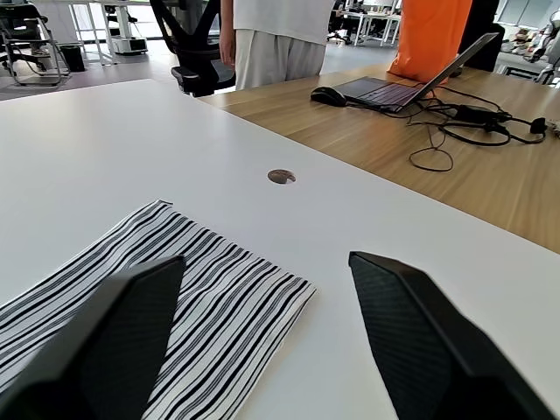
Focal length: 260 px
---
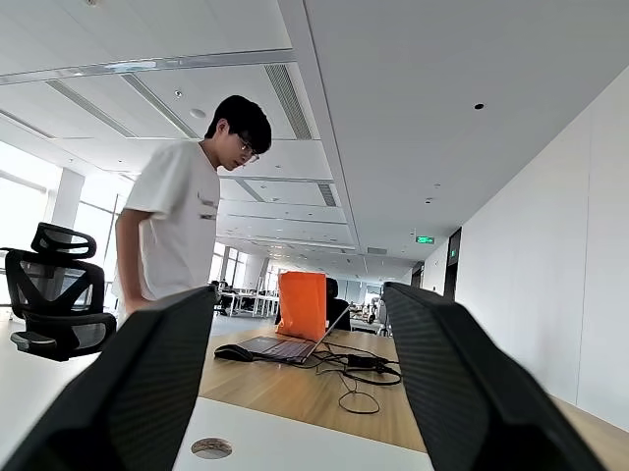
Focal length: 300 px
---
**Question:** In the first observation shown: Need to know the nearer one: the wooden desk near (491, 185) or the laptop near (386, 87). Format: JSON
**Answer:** {"answer": "wooden desk"}

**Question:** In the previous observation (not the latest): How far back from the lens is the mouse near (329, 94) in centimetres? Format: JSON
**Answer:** {"answer_cm": 69.4}

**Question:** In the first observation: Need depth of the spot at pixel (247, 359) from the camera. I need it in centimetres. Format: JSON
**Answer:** {"answer_cm": 21.2}

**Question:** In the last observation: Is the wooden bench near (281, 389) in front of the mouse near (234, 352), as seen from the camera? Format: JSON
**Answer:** {"answer": true}

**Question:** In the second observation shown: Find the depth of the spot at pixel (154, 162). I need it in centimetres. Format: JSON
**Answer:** {"answer_cm": 95.4}

